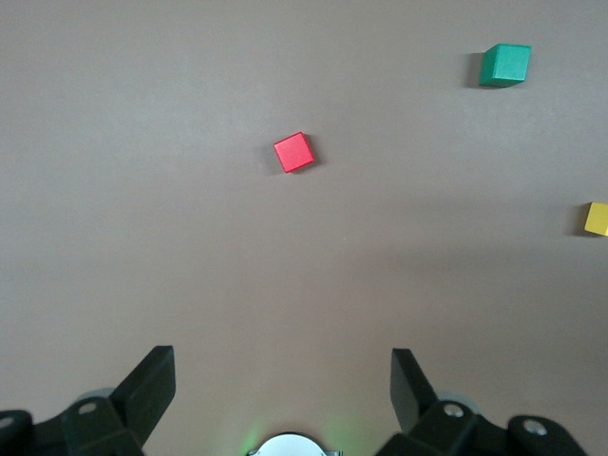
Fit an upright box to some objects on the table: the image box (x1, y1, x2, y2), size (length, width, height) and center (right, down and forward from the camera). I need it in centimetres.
1. teal cube: [479, 44, 531, 87], [5.7, 5.7, 4.9], [30.1, -24.4, 55.9] cm

